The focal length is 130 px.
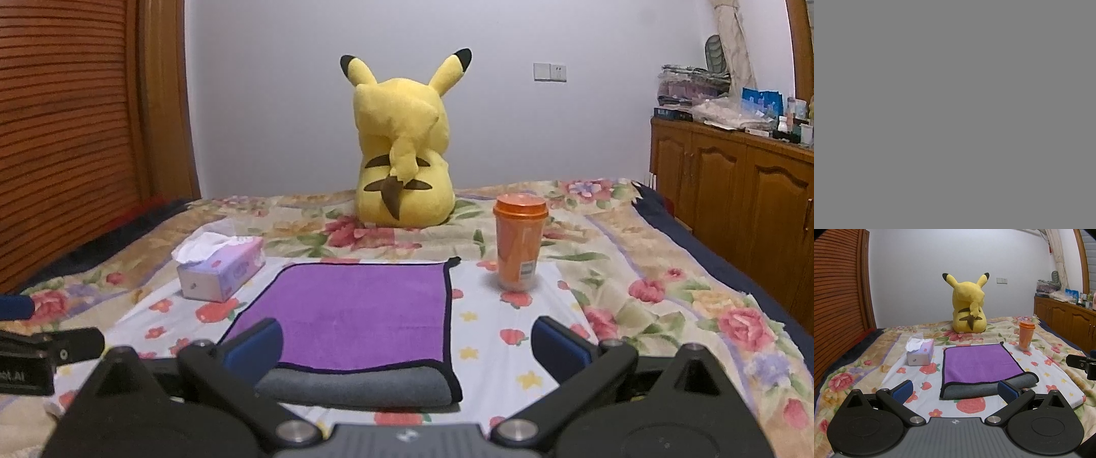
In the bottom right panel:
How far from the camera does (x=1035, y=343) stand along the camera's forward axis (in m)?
0.683

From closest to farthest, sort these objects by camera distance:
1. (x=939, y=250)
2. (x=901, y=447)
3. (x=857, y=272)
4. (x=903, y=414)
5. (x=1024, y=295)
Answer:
(x=901, y=447), (x=903, y=414), (x=857, y=272), (x=939, y=250), (x=1024, y=295)

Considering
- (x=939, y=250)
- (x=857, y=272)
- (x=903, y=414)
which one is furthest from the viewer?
(x=939, y=250)

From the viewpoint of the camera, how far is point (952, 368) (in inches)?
18.67

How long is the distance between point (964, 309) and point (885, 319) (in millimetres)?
1507

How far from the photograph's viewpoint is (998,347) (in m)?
0.622

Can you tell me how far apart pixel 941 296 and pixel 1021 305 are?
4.097 ft

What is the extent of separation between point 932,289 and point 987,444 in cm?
187.4

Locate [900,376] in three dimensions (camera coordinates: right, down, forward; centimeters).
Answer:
(-20.2, 9.2, 44.0)

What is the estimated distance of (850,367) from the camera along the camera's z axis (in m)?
0.447

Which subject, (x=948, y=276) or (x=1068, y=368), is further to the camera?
(x=948, y=276)

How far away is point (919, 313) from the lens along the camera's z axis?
70.48 inches

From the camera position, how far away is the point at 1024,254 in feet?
4.671

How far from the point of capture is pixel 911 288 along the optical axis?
1.623 m

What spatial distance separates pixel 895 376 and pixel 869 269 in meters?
1.999

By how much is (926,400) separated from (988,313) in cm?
176.6

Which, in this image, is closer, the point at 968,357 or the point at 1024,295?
the point at 968,357

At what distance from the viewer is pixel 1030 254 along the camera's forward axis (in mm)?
1416

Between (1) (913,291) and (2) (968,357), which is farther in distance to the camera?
(1) (913,291)

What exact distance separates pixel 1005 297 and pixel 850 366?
198.3 cm

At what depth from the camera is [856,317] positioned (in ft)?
2.304

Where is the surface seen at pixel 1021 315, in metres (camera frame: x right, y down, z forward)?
(1.059, -0.572, 1.889)

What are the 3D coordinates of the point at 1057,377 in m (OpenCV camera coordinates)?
(0.373, 0.097, 0.373)
